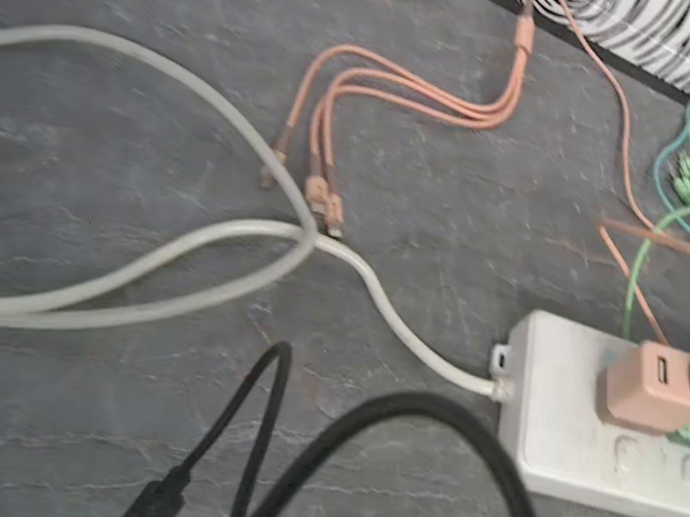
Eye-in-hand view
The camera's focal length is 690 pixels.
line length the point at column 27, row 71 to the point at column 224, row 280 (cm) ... 13.3
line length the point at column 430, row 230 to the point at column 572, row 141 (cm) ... 13.7
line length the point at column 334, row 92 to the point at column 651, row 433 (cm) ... 25.0
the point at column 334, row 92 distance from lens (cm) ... 40.8
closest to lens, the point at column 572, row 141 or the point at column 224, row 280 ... point at column 224, row 280
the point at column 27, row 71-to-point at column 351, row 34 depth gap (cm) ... 6.5
